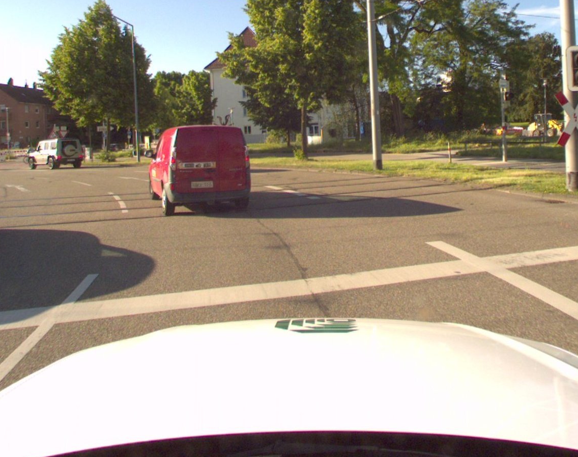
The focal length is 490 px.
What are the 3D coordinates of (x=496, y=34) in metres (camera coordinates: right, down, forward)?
(14.88, -13.43, 32.70)

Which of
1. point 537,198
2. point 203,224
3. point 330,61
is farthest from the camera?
point 330,61

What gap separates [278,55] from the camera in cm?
2144

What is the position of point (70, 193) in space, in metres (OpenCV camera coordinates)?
(-6.28, -1.04, 14.66)

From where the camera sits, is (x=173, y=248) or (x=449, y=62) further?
(x=449, y=62)

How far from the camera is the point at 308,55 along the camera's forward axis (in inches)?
812

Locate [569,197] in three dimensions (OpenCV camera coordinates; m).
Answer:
(5.82, -0.63, 10.05)

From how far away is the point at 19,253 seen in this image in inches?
277

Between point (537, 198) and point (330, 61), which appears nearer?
point (537, 198)

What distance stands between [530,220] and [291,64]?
625 inches

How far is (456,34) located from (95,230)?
3089 centimetres

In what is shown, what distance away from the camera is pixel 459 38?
31.4m

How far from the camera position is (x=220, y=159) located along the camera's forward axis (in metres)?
9.48

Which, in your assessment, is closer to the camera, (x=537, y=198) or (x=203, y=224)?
(x=203, y=224)

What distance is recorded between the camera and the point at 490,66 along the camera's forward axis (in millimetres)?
39678

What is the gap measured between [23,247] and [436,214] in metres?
6.60

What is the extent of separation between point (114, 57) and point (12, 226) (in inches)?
1183

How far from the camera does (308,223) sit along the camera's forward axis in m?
8.53

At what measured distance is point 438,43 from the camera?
3624 centimetres

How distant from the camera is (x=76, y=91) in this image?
34.3 metres

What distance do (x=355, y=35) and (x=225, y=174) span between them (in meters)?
15.9

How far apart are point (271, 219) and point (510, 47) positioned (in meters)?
34.0

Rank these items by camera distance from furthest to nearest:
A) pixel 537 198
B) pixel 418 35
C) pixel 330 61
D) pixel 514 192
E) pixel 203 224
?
pixel 418 35 > pixel 330 61 > pixel 514 192 > pixel 537 198 > pixel 203 224
